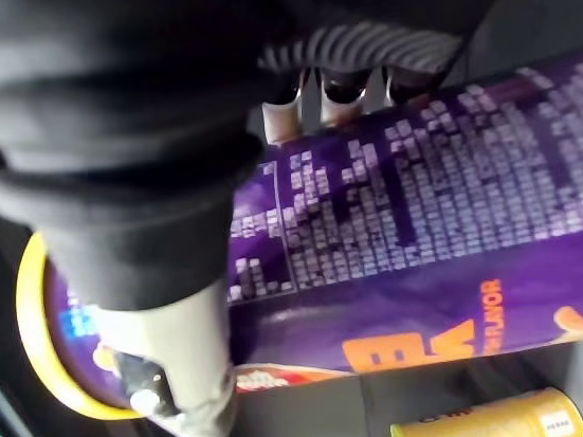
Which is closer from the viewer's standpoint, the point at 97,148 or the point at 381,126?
the point at 97,148

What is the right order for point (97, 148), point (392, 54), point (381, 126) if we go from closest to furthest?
point (97, 148), point (392, 54), point (381, 126)

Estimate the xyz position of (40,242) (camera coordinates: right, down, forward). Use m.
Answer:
(-0.081, 0.008, 0.101)

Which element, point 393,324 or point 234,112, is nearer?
point 234,112

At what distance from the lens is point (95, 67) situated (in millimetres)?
41

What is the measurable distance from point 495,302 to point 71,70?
0.097 meters

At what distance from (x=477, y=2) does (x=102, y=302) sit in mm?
94

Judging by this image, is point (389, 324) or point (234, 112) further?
point (389, 324)

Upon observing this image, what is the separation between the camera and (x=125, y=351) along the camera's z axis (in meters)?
0.068

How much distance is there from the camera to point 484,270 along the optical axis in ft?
0.265

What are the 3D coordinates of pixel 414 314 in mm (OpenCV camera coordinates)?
(32, 25, 85)

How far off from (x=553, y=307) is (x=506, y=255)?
0.059ft

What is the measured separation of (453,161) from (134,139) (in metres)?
0.074

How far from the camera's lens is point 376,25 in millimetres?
62

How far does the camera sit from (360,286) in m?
0.085

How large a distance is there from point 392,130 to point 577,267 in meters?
0.055

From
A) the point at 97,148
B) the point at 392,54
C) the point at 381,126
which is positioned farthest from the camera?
the point at 381,126

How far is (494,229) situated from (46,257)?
5.15 inches

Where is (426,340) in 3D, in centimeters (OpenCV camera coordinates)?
(3.6, 3.2, 8.6)

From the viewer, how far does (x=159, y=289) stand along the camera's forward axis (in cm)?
6.0

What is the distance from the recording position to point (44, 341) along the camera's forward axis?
0.320 feet

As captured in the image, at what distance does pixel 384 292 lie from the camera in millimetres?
85

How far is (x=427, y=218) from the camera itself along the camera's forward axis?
0.271ft
